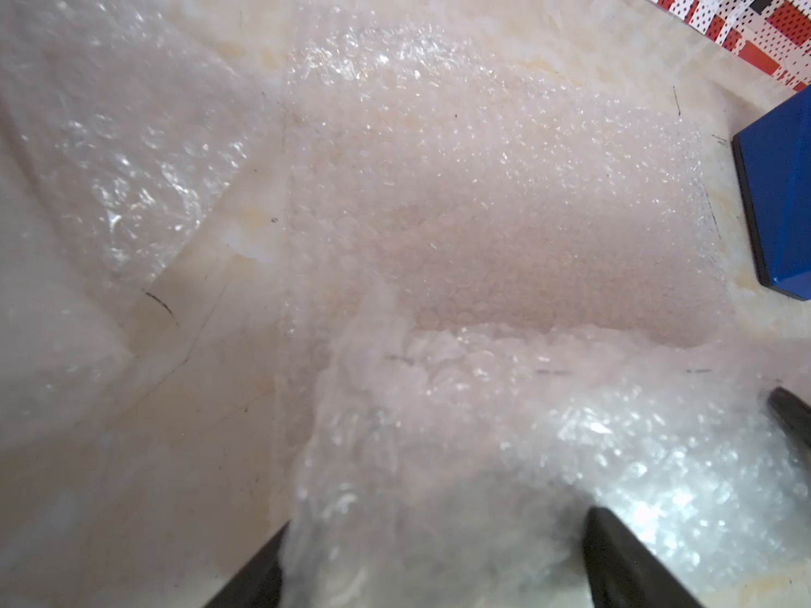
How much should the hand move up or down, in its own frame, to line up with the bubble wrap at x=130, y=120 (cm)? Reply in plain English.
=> In the gripper's frame, the vertical correction needed to align with the bubble wrap at x=130, y=120 is 8.9 cm up.
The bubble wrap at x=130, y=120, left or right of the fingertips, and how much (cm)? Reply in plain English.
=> 9.3 cm to the left to line up with the bubble wrap at x=130, y=120.
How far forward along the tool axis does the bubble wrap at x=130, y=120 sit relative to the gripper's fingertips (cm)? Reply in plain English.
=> Around 5.8 cm forward.
